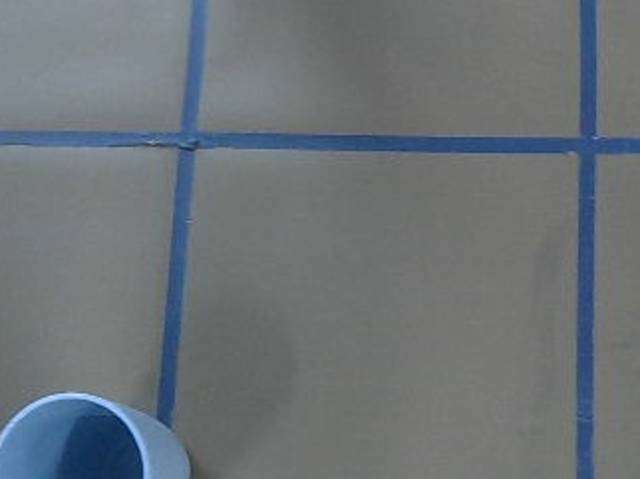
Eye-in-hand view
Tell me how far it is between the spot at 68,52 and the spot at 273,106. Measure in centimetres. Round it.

Close to 14 centimetres.

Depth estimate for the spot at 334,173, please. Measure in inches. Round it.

That's 22 inches.

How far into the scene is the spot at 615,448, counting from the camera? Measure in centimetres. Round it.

50 centimetres.

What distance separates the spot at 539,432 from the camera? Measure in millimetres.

That's 510 millimetres.

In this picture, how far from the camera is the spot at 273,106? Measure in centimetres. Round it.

58 centimetres, roughly.

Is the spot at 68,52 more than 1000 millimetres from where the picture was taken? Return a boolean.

false

